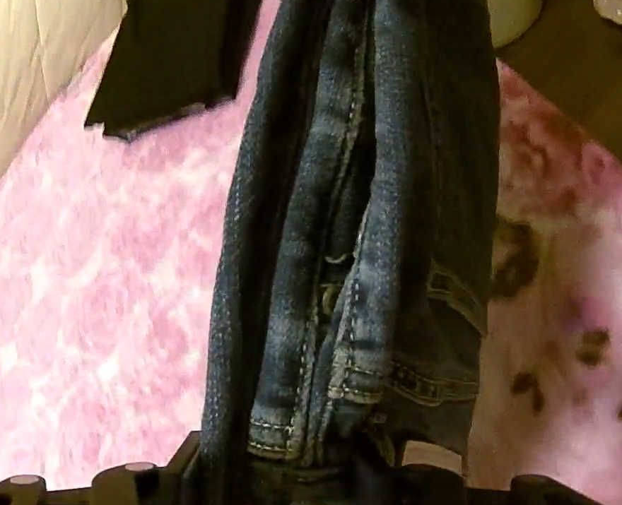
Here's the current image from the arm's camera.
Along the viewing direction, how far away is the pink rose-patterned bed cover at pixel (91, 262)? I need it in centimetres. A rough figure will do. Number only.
63
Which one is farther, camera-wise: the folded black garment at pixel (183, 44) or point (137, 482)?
folded black garment at pixel (183, 44)
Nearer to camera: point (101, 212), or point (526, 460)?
point (526, 460)
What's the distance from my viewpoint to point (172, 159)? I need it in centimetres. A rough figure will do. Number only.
61
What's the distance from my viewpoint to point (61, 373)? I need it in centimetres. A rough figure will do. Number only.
58
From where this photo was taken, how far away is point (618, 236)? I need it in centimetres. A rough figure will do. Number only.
33
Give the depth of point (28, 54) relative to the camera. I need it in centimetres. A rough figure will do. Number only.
79
